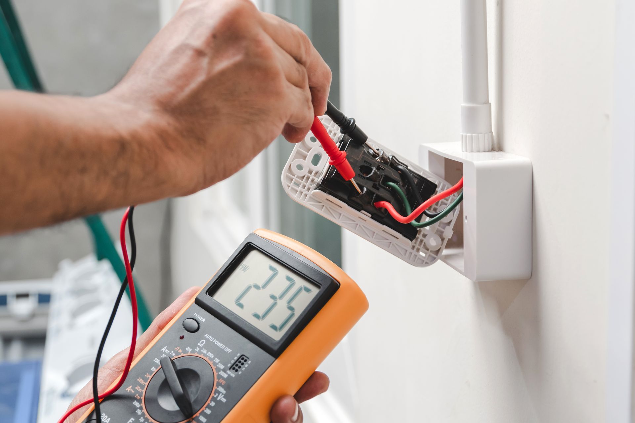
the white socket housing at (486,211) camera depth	445 mm
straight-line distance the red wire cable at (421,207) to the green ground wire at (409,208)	16 mm
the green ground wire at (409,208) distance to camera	491 mm
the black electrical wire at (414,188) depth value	494 mm
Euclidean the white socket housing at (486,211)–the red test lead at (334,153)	91 mm
